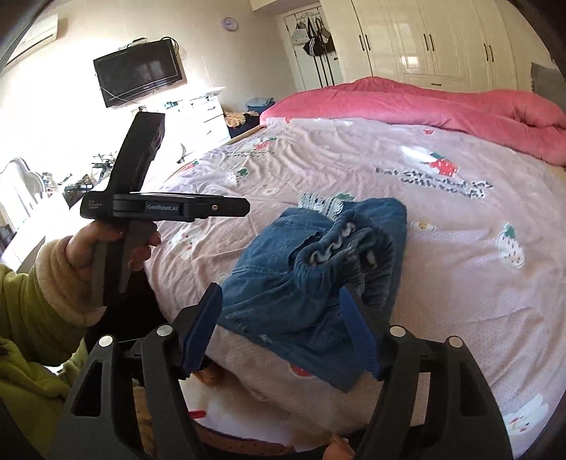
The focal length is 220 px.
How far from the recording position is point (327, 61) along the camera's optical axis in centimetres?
250.8

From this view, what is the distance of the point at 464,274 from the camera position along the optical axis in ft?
0.565

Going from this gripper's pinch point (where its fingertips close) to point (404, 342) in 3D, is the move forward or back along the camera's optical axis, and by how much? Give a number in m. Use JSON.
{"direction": "back", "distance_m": 0.065}

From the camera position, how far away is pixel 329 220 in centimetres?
26.8

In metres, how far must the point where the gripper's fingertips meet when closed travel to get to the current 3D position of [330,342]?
0.086

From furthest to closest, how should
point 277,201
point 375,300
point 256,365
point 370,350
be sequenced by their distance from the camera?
point 277,201 → point 256,365 → point 375,300 → point 370,350

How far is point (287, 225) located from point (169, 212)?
0.145 m

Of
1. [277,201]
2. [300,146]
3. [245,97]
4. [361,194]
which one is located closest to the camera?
[361,194]

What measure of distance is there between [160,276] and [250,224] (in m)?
0.191

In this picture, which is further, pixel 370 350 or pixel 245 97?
pixel 245 97

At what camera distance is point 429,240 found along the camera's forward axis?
229mm

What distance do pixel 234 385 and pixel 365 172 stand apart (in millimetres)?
735

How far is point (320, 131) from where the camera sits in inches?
27.33

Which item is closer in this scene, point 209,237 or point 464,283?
point 464,283

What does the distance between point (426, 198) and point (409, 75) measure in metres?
2.607

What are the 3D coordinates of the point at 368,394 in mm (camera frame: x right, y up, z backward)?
(75, -138, -137)

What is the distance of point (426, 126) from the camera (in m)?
0.533

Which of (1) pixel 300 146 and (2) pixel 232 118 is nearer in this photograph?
(1) pixel 300 146

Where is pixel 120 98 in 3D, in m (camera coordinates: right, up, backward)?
(-1.255, 1.050, -1.092)

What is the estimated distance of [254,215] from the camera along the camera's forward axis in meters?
0.382

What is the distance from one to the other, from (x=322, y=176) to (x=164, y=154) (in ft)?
4.595

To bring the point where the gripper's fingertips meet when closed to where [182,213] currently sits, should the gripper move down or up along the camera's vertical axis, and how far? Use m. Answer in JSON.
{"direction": "up", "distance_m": 0.053}

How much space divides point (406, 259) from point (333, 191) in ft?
0.685

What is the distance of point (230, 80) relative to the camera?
2029mm

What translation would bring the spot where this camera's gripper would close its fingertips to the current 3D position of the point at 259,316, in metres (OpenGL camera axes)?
(-0.022, -0.045, -0.071)

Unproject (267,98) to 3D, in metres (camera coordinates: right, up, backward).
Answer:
(-0.155, 1.637, -2.264)

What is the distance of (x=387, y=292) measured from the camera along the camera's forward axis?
161mm
